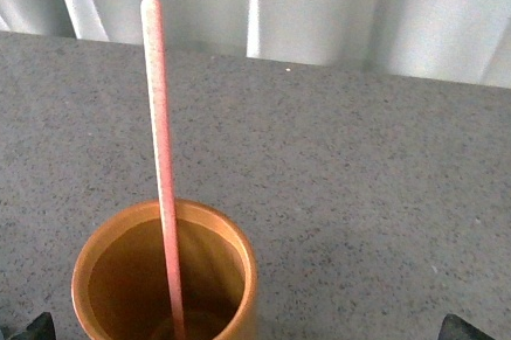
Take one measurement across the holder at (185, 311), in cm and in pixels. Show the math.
Actual span ≈ 7.7 cm
Edge pixels: (75, 310), (256, 313)
Apparent span = sqrt((256 - 75)^2 + (313 - 310)^2) = 181 px
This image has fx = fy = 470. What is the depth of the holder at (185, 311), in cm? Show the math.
Distance = focal length * actual span / apparent span = 470 * 7.7 / 181 = 20.0 cm
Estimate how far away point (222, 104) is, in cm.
44.9
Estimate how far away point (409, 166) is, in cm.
38.5
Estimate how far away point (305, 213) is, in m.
0.370
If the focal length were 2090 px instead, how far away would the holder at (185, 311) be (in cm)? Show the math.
Distance = focal length * actual span / apparent span = 2090 * 7.7 / 181 = 88.9 cm
